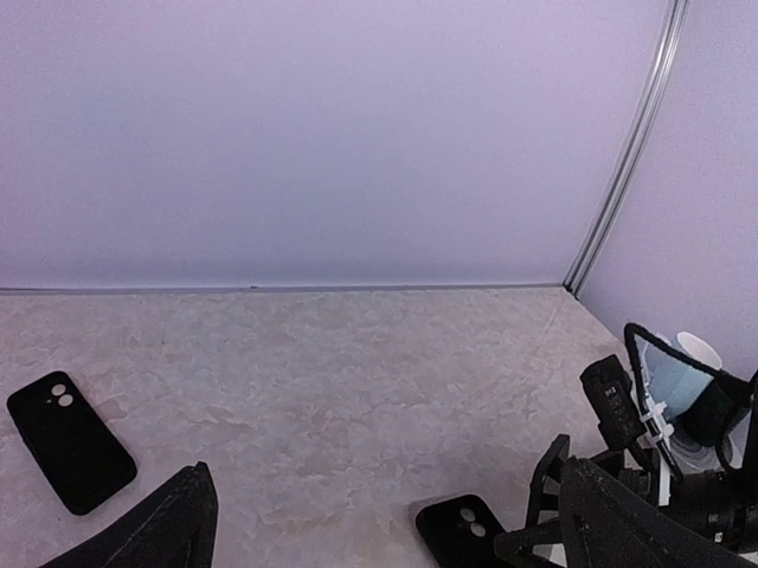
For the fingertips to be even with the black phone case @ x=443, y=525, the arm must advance 130 mm.
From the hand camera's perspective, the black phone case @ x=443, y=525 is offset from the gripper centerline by 238 mm down.
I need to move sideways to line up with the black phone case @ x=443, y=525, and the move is 54 mm right.
